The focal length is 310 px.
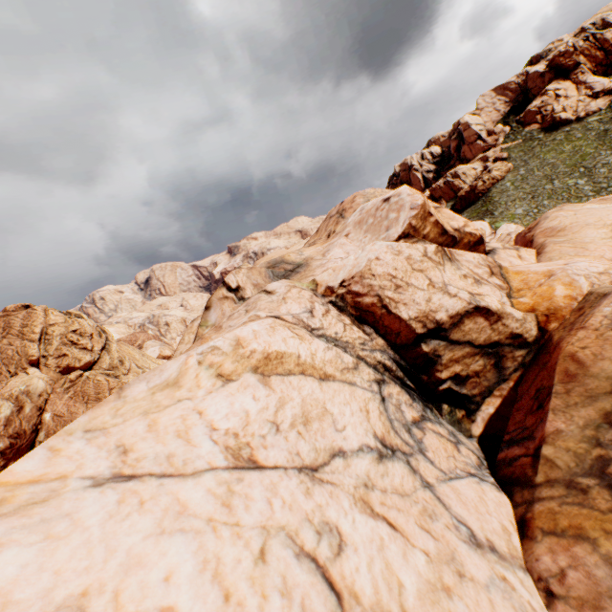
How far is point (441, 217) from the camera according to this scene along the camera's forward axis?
19.2 meters

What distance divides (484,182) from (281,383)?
2584 inches

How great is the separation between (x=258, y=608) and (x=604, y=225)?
25.6 m

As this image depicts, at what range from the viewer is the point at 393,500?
24.8 ft

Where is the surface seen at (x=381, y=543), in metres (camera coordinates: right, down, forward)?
(1.53, 4.83, 6.22)

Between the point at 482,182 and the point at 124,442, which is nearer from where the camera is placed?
the point at 124,442

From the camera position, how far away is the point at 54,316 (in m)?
54.1

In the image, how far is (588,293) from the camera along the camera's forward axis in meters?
12.2

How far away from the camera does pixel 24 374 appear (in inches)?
1944

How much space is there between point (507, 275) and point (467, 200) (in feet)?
180

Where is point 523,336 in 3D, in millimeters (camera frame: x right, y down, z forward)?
(8926, 1236, 12555)

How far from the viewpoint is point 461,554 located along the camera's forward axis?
675 cm

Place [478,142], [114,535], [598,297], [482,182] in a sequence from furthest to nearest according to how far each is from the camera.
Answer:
[478,142] → [482,182] → [598,297] → [114,535]

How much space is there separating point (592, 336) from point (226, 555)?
40.1 feet

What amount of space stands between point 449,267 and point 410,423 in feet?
24.4

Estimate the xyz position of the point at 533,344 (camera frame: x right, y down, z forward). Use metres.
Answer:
(9.29, 1.58, 12.52)

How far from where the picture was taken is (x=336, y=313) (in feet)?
45.1

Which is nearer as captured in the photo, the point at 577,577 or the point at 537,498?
the point at 577,577

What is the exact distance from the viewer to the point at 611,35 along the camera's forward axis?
56.4 m

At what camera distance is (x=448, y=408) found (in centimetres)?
1287

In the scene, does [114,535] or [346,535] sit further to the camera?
[346,535]

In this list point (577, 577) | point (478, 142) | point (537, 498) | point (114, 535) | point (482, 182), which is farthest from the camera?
point (478, 142)

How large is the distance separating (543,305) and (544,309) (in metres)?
0.23
